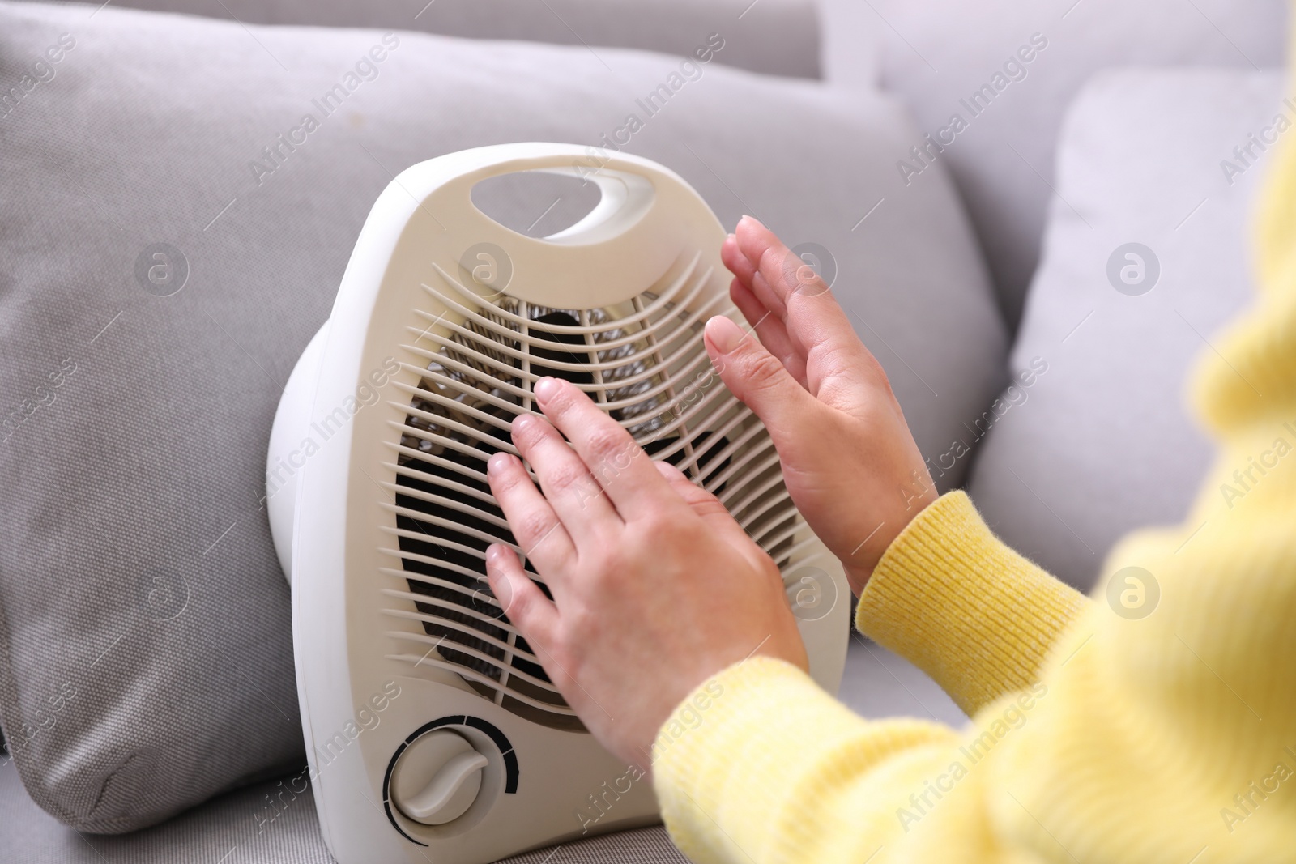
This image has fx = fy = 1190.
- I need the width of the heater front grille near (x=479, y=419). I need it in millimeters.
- 173 mm
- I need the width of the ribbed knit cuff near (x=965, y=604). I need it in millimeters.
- 77 mm
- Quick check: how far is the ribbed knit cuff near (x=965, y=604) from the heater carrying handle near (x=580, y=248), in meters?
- 0.208 m
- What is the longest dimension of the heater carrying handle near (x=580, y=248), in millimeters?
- 128 mm
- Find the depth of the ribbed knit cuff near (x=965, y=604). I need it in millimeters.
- 477 mm
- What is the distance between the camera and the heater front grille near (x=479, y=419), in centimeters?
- 44.1 cm
